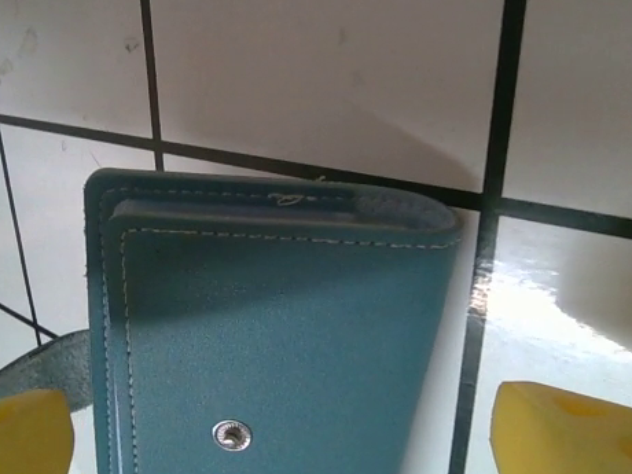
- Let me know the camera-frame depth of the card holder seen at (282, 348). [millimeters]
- 114 millimetres.
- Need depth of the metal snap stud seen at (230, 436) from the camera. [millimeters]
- 125 millimetres.
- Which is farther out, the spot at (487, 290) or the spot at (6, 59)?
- The spot at (6, 59).
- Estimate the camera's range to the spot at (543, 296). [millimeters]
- 114 millimetres.
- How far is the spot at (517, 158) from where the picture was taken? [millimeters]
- 108 millimetres.
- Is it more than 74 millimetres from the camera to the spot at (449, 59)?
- Yes.
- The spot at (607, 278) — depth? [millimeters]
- 107 millimetres.
